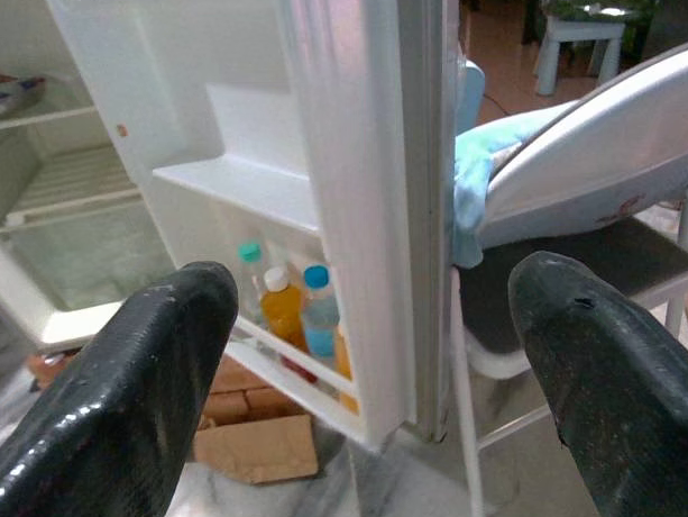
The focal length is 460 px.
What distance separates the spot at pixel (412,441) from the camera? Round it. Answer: ~87cm
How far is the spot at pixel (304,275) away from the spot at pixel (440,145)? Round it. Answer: ~25cm
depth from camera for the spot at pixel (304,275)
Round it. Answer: ~55cm
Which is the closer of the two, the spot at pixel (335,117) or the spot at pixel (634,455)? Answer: the spot at pixel (634,455)
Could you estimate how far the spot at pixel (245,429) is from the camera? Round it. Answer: ~87cm
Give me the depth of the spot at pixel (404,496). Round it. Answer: ~80cm
